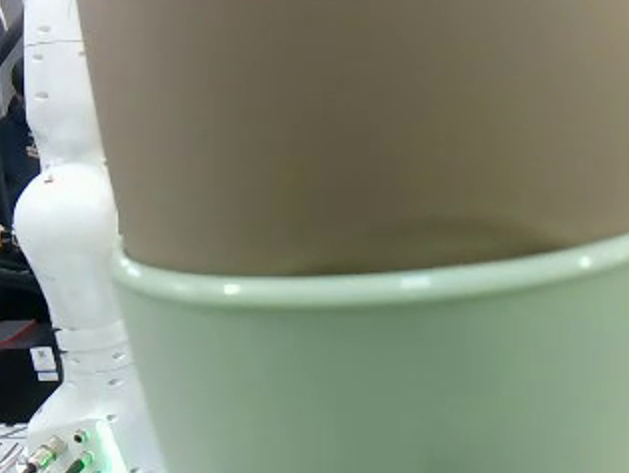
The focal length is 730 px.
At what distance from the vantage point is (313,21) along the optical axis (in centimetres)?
5.7

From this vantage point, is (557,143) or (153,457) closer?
(557,143)

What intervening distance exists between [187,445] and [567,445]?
4.0 cm

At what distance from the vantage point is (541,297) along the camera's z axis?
0.06m

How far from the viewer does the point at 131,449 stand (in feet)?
2.78

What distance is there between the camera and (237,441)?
70mm

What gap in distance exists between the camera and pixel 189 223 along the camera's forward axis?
2.63 inches

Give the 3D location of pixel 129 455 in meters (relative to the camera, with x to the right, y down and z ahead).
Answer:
(-0.235, 0.269, 0.845)

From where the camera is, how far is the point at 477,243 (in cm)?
6.0

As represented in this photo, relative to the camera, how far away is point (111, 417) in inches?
33.14

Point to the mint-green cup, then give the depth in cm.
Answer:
(409, 465), 6.4 cm

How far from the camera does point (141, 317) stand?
74mm

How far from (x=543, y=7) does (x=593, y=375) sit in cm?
3.5

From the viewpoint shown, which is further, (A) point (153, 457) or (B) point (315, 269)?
(A) point (153, 457)

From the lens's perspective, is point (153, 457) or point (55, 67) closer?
point (55, 67)

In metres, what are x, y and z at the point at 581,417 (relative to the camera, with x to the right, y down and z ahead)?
(0.026, 0.018, 0.065)

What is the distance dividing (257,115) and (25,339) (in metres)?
2.39
